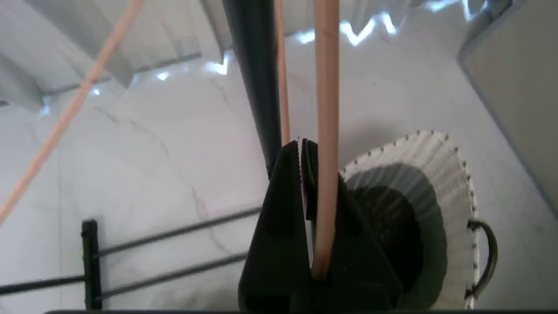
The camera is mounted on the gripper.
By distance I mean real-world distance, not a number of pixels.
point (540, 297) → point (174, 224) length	128.1 cm.
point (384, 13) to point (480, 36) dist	39.4 cm.
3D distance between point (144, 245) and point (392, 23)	138.2 cm.
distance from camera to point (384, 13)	125.2 cm.
